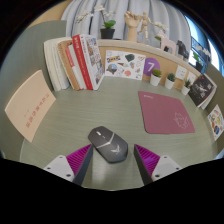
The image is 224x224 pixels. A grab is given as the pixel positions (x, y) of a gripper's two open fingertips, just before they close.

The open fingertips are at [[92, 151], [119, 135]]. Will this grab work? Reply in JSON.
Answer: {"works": true}

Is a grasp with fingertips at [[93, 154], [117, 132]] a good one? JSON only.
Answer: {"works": true}

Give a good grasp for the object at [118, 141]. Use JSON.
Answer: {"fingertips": [[95, 155], [120, 135]]}

